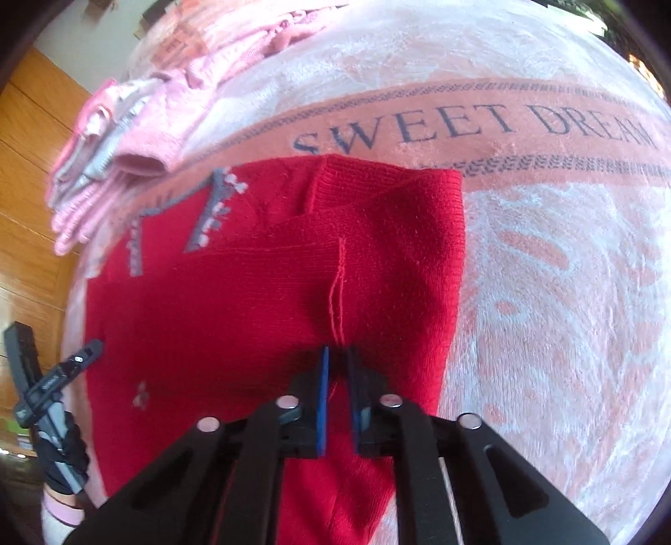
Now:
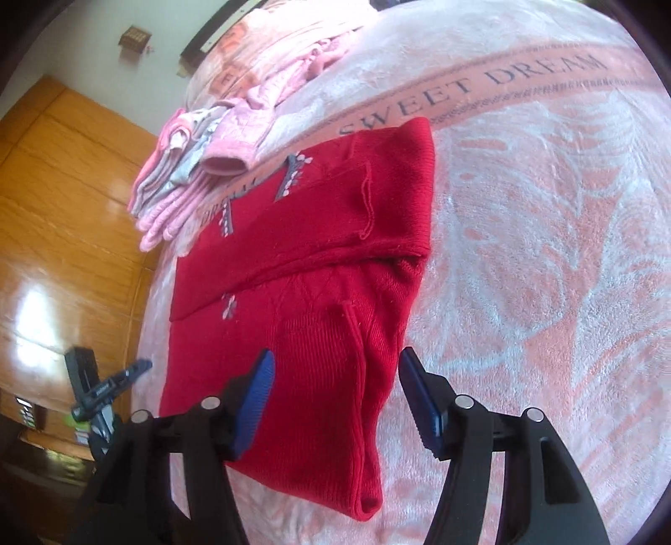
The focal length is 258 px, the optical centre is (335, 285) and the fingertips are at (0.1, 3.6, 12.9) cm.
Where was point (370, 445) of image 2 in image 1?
out of view
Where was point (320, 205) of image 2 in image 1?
[252, 295]
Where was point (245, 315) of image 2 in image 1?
[156, 415]
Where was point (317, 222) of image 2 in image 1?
[249, 322]
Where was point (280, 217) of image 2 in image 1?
[192, 287]
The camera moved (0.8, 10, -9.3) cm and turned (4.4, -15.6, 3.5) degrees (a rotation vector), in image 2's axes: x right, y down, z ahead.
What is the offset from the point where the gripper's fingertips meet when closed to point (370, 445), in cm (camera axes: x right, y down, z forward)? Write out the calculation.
In image 1: out of view, so can't triangulate
Depth by eye ≈ 14.3 cm
Right of the camera ≈ 2.3 cm
Down from the camera ≈ 10.4 cm
From the fingertips = (right, down, depth) - fingertips = (2.3, 10.4, 14.3) - (0.1, 3.6, 12.9) = (2.2, 6.8, 1.4) cm
If I closed now, would that point be between the fingertips? no
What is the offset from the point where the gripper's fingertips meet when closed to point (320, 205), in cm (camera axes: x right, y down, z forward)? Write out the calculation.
In image 1: (252, 295)
Lens distortion: small
Without the rotation = (252, 295) rotated by (-4.4, 15.6, -3.5) degrees = (326, 317)
Shift in y = 317 - 205 = 112 px
Pixels from centre = 317 - 285 = 32 px
Depth = (focal length × move down - pixels from centre × move ahead) / shift = (258 × 10 - 32 × (-9.3)) / 112 = (2580 - (-297.6)) / 112 = 2877.6 / 112 = 25.7 cm
Right of the camera ≈ -1.6 cm
Down from the camera ≈ -8.3 cm
From the fingertips = (right, down, depth) - fingertips = (-1.6, -8.3, 25.7) - (0.1, 3.6, 12.9) = (-1.7, -11.9, 12.8) cm
If I closed now, would that point be between the fingertips? no
